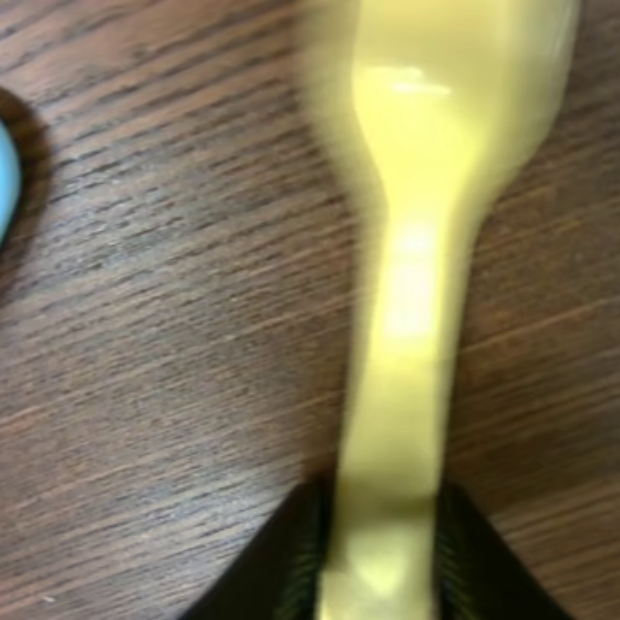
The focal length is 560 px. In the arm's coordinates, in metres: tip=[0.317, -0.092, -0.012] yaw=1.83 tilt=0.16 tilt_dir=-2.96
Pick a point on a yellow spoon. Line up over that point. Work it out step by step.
Yellow spoon: pixel (434, 71)
Spot straight below the gripper: (377, 509)
Error right in the picture ≈ 0.007 m
Error up in the picture ≈ 0.069 m
Picture right, in the arm's axes = (cos(yaw), sin(yaw)) = (cos(1.83), sin(1.83)) = (-0.256, 0.967)
Picture up, in the arm's axes = (-sin(yaw), cos(yaw)) = (-0.967, -0.256)
Move = error right * picture right + error up * picture up = 0.007 * (-0.256, 0.967) + 0.069 * (-0.967, -0.256) = (-0.069, -0.011) m
Goal = tip + move = (0.317, -0.092) + (-0.069, -0.011) = (0.248, -0.103) m
Distance to move = sqrt((-0.069)^2 + (-0.011)^2) = 0.070 m
Already lined up (within 0.02 m)? 0.070 >= 0.02, so no
